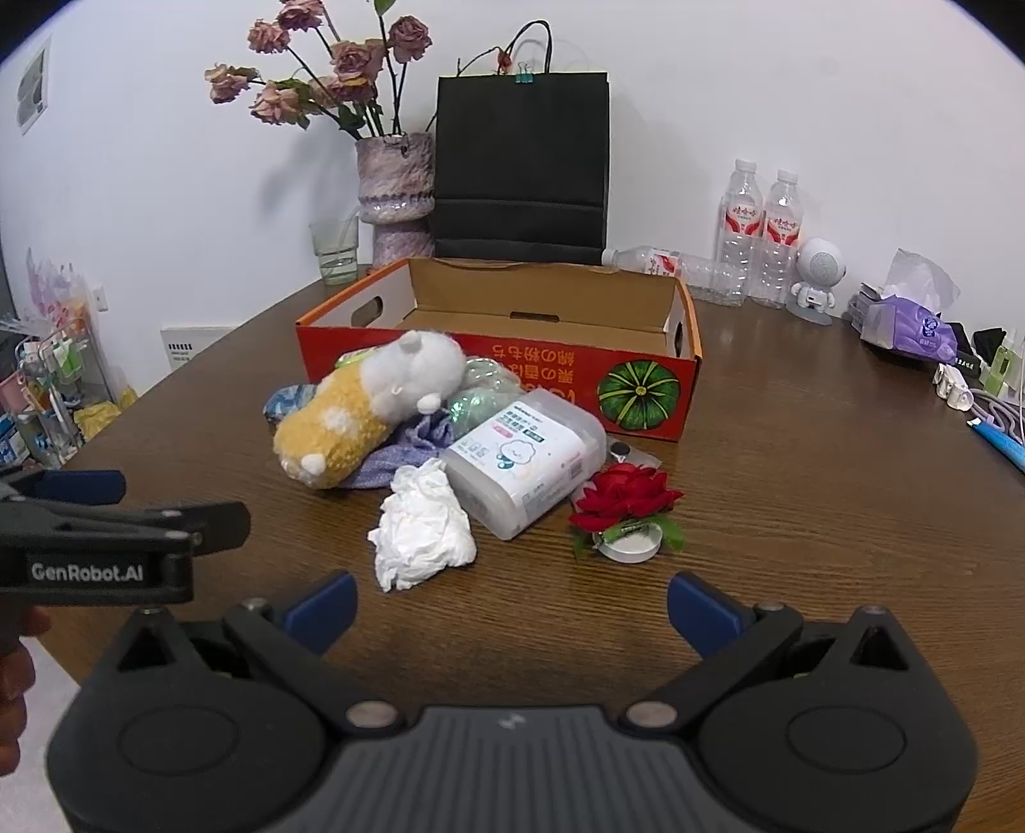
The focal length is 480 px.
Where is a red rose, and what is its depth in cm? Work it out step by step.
Location: (628, 490)
Edges: (576, 508), (666, 479)
Size in the image = √((666 - 576)² + (508 - 479)²) = 95 px
True size ≈ 5.1 cm
Distance from the camera = focal length × true size / size in the image = 480 × 5.1 / 95 = 25.8 cm
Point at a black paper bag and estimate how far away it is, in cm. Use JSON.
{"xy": [521, 181], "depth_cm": 59.7}
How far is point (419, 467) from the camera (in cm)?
27.6
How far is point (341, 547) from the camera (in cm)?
27.2
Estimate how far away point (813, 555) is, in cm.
26.1
